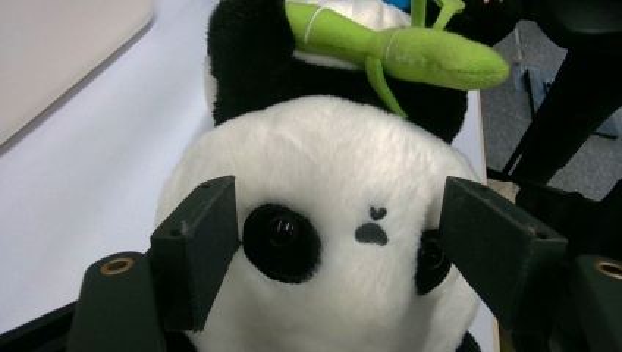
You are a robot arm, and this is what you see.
Question: So is the spot at pixel x=226, y=24 further from the camera than 8.5 cm, would you say?
Answer: Yes

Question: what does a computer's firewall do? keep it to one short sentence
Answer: a firewall blocks unwanted network traffic to and from a computer.

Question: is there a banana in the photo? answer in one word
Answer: no

Question: depth from camera for the spot at pixel x=104, y=228
Give it in cm.
Answer: About 20 cm from the camera.

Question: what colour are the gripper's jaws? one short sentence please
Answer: the gripper's jaws are black.

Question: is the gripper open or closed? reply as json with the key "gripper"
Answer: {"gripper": "open"}

Question: Can you tell if the spot at pixel x=198, y=219 is more than 3 cm away from the camera?
Answer: Yes

Question: Depth estimate for the green bamboo sprig @ x=410, y=56, please. Give it in cm.
Answer: The camera is 11 cm from the green bamboo sprig @ x=410, y=56.

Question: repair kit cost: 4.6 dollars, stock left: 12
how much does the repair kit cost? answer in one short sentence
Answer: the repair kit costs 4.6 dollars.

